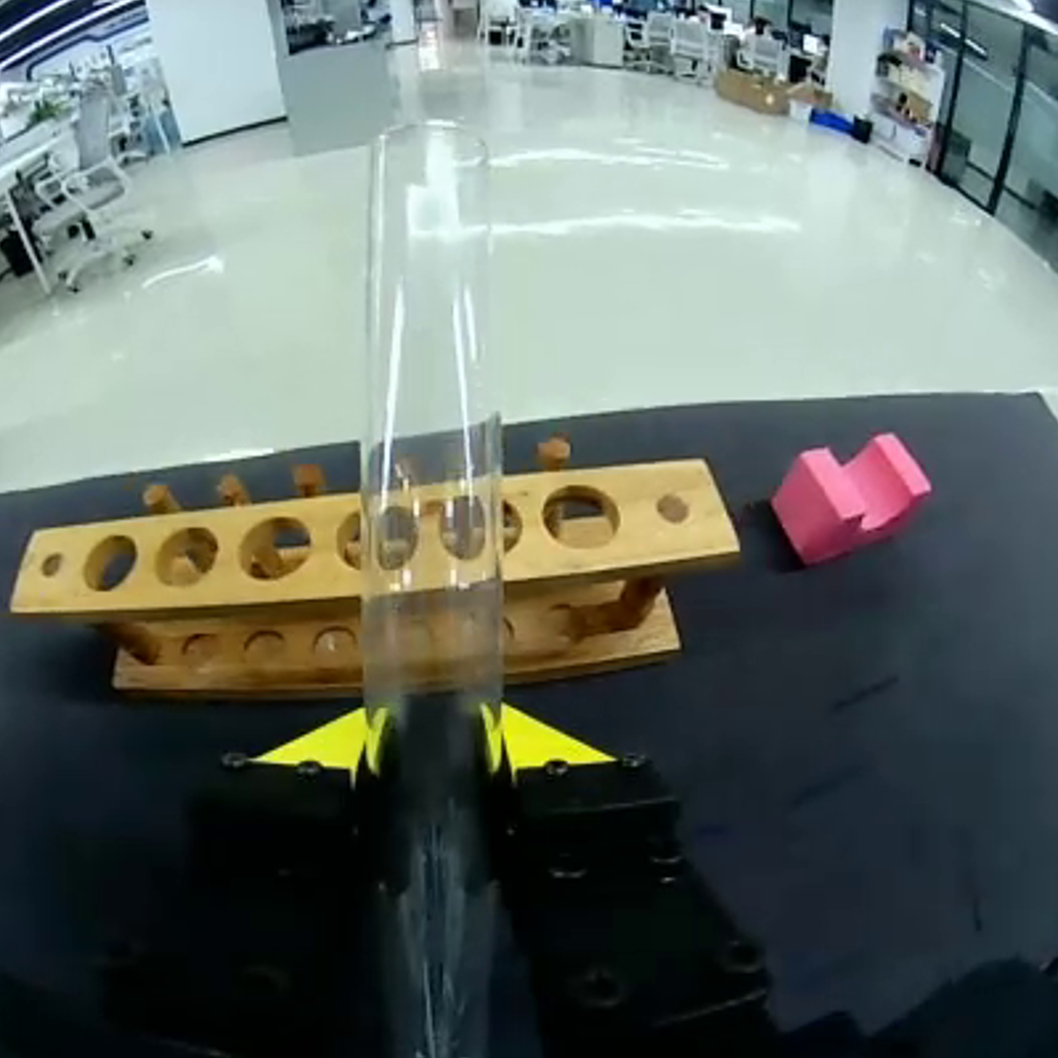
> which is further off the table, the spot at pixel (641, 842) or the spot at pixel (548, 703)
It's the spot at pixel (641, 842).
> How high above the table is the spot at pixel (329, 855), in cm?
Its height is 13.3 centimeters.
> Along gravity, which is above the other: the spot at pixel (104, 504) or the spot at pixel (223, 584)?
It's the spot at pixel (223, 584).
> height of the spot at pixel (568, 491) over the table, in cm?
Its height is 8.3 centimeters.
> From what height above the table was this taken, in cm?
The camera is at 21.2 centimeters.
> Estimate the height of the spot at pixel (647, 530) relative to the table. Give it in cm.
It's 8.3 centimeters up.
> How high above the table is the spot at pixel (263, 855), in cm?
It's 13.2 centimeters up.
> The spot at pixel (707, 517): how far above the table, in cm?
Its height is 8.3 centimeters.
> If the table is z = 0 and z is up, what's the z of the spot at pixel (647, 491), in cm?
It's 8.4 centimeters up.
